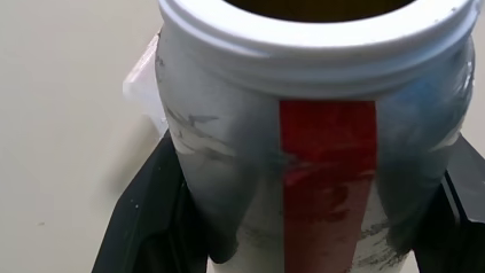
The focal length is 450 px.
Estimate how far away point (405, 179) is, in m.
0.07
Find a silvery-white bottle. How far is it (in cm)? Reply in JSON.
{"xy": [327, 171], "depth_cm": 6.4}
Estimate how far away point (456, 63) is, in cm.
6.5
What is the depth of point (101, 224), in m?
0.22
